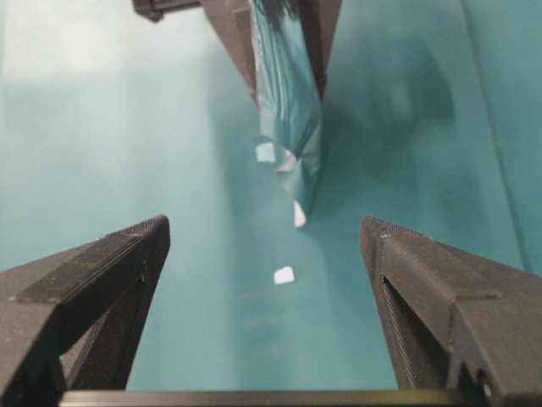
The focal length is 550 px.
the bag at (288, 92) camera depth: 21.0 cm
the spot at (240, 192) camera depth: 36.9 cm
the spot at (170, 279) camera depth: 35.9 cm
the spot at (268, 225) camera depth: 36.2 cm
the spot at (74, 358) camera depth: 12.0 cm
the spot at (340, 213) camera depth: 36.1 cm
the spot at (237, 142) z-depth: 37.8 cm
